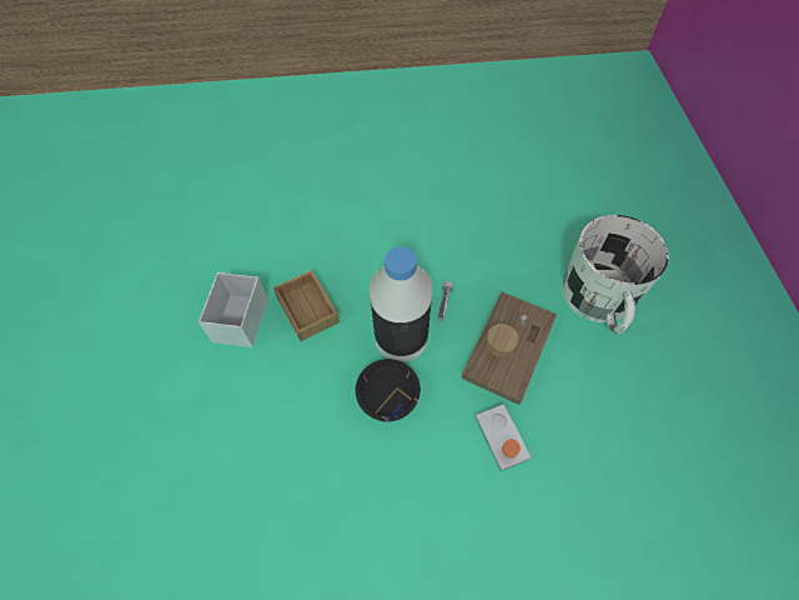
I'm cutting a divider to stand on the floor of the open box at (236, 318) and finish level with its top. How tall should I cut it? 4.8 centimetres.
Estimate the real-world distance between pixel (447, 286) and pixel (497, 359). 11.1 centimetres.
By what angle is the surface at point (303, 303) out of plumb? 90°.
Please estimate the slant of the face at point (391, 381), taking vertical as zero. 90°.
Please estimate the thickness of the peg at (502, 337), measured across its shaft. 3.5 centimetres.
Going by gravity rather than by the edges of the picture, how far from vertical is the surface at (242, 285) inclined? 0°.
